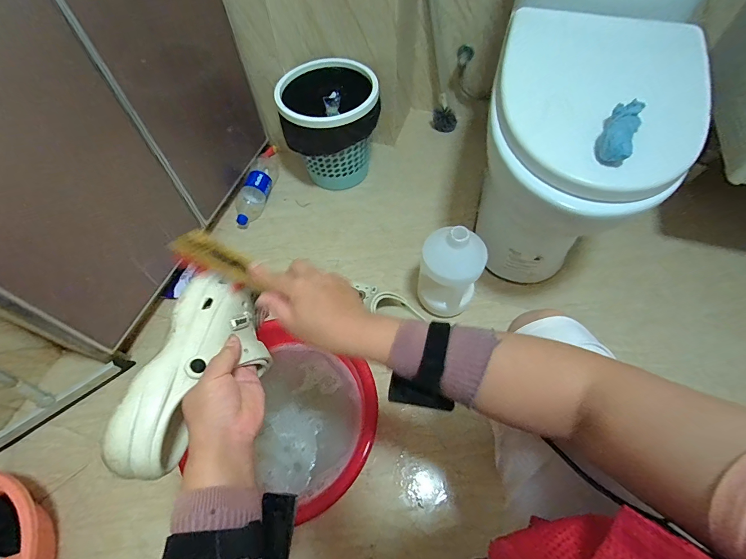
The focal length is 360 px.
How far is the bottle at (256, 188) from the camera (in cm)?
108.5
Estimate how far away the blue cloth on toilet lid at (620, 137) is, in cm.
56.0
